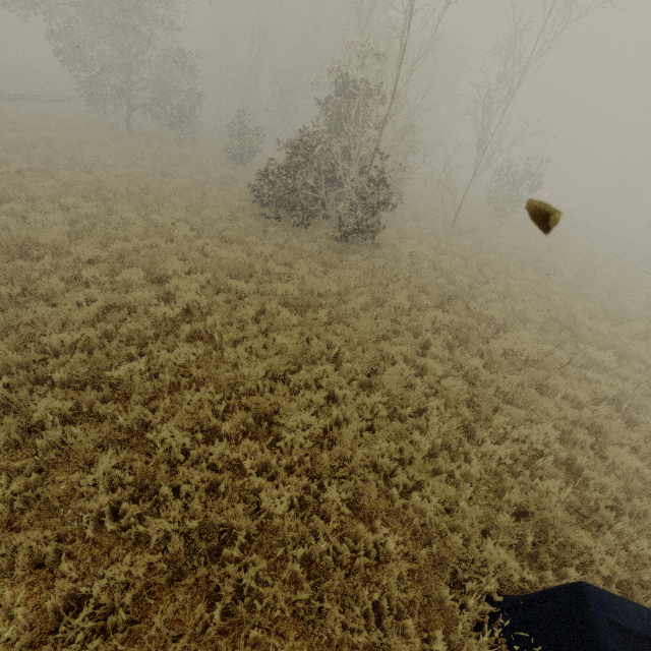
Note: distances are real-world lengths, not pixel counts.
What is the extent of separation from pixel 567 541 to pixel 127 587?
20.6 feet

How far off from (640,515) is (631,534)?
0.55 metres

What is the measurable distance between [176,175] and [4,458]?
1653cm

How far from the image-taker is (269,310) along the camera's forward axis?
8133mm

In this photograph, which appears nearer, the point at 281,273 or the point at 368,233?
the point at 281,273

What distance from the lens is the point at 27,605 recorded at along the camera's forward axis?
10.7ft

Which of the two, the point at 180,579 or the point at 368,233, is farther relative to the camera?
the point at 368,233

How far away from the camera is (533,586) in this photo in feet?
14.5

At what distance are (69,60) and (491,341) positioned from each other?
96.3 feet

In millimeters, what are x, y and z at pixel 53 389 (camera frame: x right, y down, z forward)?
(-4689, 1096, 5609)

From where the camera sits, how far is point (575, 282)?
50.8ft

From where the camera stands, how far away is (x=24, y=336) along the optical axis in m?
5.72

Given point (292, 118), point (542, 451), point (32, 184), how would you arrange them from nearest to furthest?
point (542, 451), point (32, 184), point (292, 118)

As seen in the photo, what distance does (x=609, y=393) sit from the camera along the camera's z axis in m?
8.10

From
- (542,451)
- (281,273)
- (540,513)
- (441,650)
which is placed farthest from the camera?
(281,273)

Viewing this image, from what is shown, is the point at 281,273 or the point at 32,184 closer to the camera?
the point at 281,273

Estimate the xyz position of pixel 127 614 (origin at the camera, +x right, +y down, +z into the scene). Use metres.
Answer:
(-2.03, 2.97, 3.35)

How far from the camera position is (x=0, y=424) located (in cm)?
452

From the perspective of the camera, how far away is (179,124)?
78.4 feet

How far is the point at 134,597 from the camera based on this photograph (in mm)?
3545

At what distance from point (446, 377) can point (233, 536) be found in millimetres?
5627

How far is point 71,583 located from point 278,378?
165 inches
